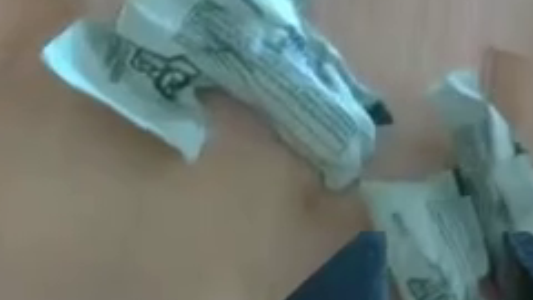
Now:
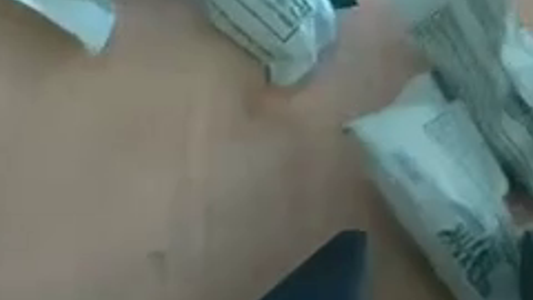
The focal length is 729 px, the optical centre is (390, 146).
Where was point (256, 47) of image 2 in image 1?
[314, 157]
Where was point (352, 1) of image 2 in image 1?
[388, 119]
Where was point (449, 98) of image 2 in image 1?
[463, 193]
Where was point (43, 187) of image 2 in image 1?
[149, 266]
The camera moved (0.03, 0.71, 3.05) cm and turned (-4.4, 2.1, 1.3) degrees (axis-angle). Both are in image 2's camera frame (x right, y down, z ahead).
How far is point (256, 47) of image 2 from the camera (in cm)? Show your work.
Match in image 1: (314, 157)
Lens distortion: small
With the camera's turn undone = (314, 157) rotated by (4.4, -2.1, -1.3) degrees = (286, 103)
Parallax in y = 103 - 47 = 56 px
Pixels from centre = 103 - 146 = -43 px
Depth = (focal length · move down - pixels from centre · move ahead) / parallax = (729 · 0.71 - (-43) · 3.05) / 56 = (517.59 - (-131.15)) / 56 = 648.74 / 56 = 11.6 cm
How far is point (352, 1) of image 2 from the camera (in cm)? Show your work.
Match in image 1: (388, 119)
Lens distortion: small
With the camera's turn undone = (388, 119) rotated by (4.4, -2.1, -1.3) degrees = (360, 63)
Parallax in y = 63 - 1 = 62 px
Pixels from centre = 63 - 146 = -83 px
Depth = (focal length · move down - pixels from centre · move ahead) / parallax = (729 · 0.71 - (-83) · 3.05) / 62 = (517.59 - (-253.15)) / 62 = 770.74 / 62 = 12.4 cm
